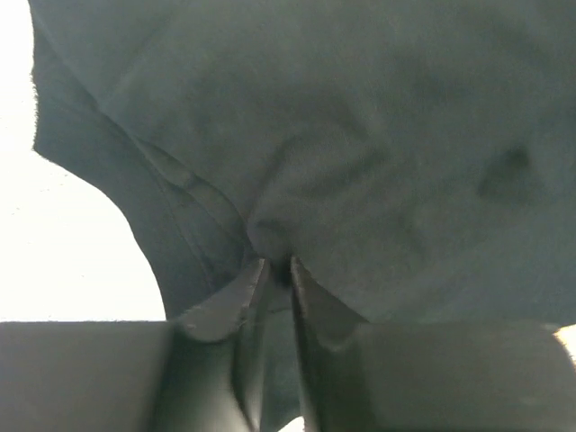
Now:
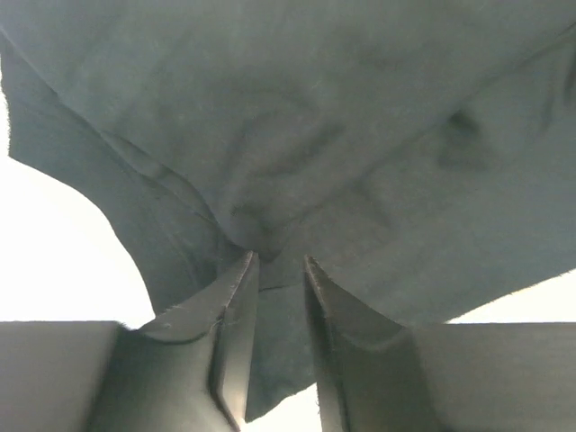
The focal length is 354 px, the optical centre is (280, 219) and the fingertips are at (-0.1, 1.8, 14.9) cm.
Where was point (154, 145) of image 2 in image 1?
[189, 155]
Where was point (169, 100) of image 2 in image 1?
[210, 112]
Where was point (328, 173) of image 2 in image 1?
[366, 196]
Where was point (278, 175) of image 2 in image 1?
[313, 195]
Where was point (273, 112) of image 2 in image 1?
[317, 132]
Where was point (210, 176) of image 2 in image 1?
[242, 190]
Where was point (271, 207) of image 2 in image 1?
[301, 225]
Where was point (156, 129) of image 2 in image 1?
[193, 139]
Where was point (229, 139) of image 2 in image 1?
[267, 154]
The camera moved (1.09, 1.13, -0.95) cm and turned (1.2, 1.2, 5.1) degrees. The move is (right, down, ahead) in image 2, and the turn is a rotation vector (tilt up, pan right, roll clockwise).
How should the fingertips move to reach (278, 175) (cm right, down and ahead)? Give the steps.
In image 1: (313, 195)
Lens distortion: small
Without the rotation = (313, 195) rotated by (-1.2, -1.2, -5.1) degrees = (304, 200)
Disparity in x = 304 - 278 = 26 px
Pixels from centre = 304 - 280 = 24 px
Depth = (focal length × move right - pixels from centre × move ahead) / disparity = (354 × 1.09 - 24 × (-0.95)) / 26 = (385.86 - (-22.8)) / 26 = 408.66 / 26 = 15.7 cm
Right of the camera = (x - centre x) × depth / focal length = (278 - 280) × 15.7 / 354 = -0.1 cm
Down from the camera = (y - centre y) × depth / focal length = (175 - 219) × 15.7 / 354 = -2.0 cm
From the fingertips = (right, down, depth) - fingertips = (-0.1, -2.0, 15.7) - (-0.1, 1.8, 14.9) = (0.0, -3.8, 0.8) cm
Between the fingers? no
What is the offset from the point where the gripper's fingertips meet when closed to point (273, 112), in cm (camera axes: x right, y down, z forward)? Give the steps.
In image 1: (317, 132)
Lens distortion: small
Without the rotation = (317, 132) rotated by (-1.2, -1.2, -5.1) degrees = (302, 137)
Disparity in x = 302 - 273 = 29 px
Pixels from centre = 302 - 280 = 22 px
Depth = (focal length × move right - pixels from centre × move ahead) / disparity = (354 × 1.09 - 22 × (-0.95)) / 29 = (385.86 - (-20.9)) / 29 = 406.76 / 29 = 14.0 cm
Right of the camera = (x - centre x) × depth / focal length = (273 - 280) × 14.0 / 354 = -0.3 cm
Down from the camera = (y - centre y) × depth / focal length = (112 - 219) × 14.0 / 354 = -4.2 cm
From the fingertips = (right, down, depth) - fingertips = (-0.3, -4.2, 14.0) - (-0.1, 1.8, 14.9) = (-0.2, -6.0, -0.9) cm
Between the fingers? no
